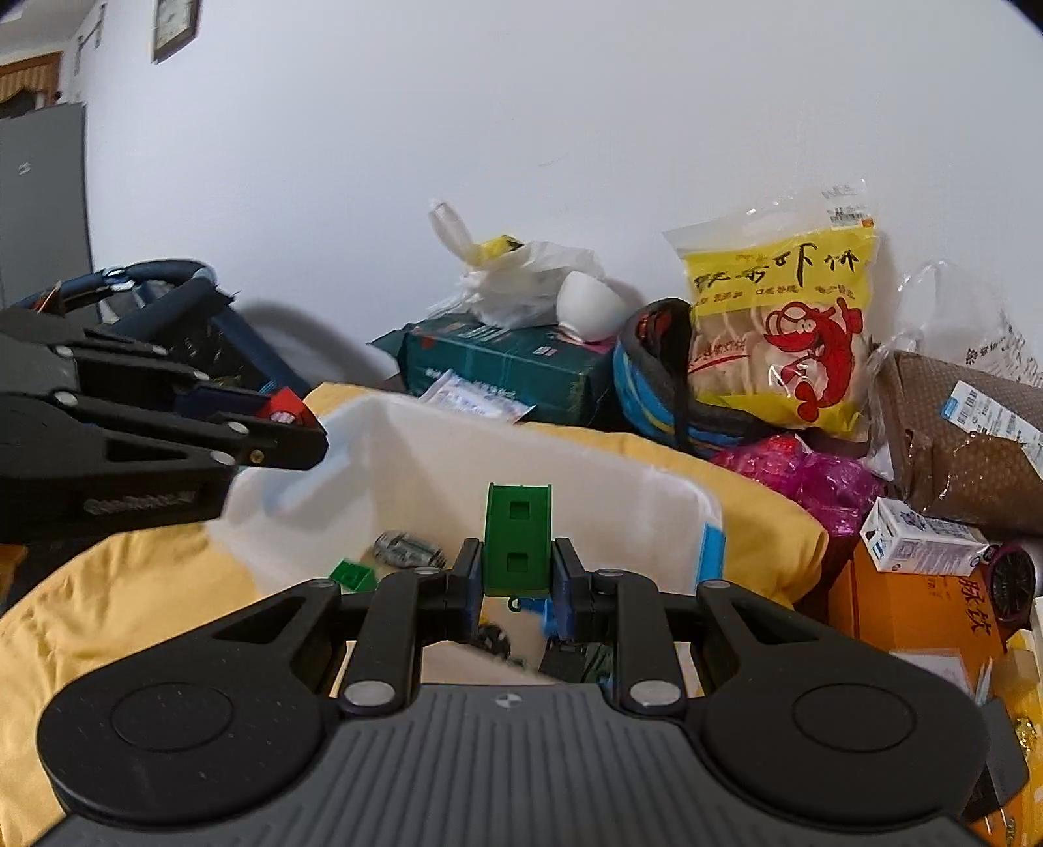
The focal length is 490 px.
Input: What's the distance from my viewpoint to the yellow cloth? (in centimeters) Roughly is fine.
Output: 33
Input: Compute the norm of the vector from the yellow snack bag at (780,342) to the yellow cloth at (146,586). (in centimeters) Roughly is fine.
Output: 65
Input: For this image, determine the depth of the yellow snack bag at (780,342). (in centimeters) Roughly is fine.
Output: 44
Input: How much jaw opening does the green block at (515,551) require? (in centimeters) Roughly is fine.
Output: 2
